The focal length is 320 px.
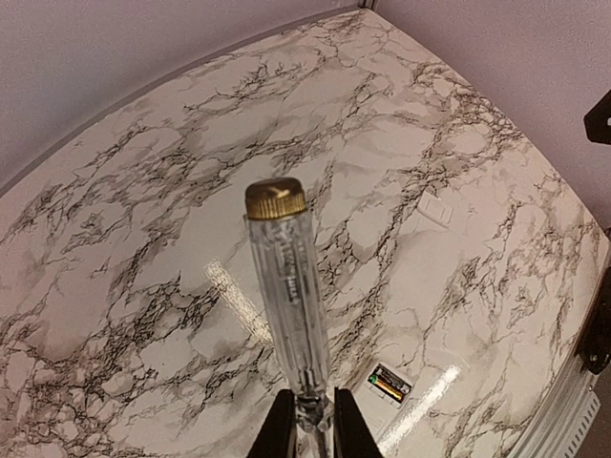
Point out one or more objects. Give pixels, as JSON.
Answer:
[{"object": "clear-handled screwdriver", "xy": [287, 287]}]

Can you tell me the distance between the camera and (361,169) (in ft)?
1.33

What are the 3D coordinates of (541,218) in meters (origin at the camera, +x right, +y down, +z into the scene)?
(0.366, -0.027, 0.424)

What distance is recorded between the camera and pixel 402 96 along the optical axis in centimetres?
47.2

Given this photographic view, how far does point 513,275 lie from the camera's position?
0.38 meters

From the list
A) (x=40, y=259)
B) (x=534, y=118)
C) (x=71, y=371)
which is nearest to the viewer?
(x=71, y=371)

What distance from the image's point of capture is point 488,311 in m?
0.35

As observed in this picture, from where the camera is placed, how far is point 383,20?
567 mm

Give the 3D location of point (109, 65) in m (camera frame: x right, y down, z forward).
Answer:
(-0.291, -0.245, 0.357)

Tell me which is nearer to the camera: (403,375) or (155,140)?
(403,375)

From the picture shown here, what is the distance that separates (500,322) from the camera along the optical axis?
350mm

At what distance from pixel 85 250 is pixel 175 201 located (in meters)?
0.13

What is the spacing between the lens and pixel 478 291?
36.2 cm

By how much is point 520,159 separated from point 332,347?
443 millimetres

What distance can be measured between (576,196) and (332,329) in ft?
1.71

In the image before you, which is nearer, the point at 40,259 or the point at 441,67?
the point at 40,259

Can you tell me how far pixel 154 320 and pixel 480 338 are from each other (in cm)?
37.2

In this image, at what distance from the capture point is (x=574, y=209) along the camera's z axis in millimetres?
447
